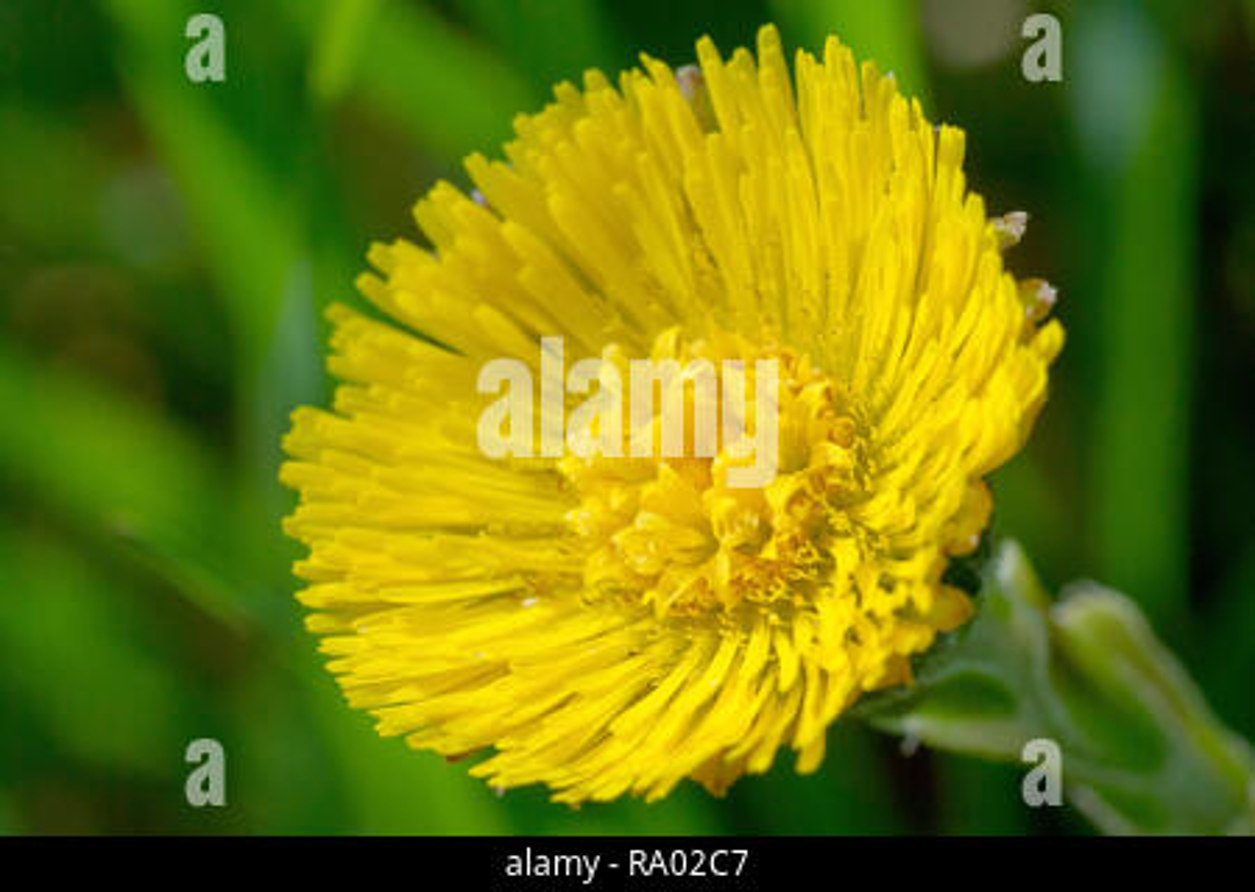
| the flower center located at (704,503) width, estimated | 1.0 cm |
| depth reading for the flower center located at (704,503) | 7.8 cm |
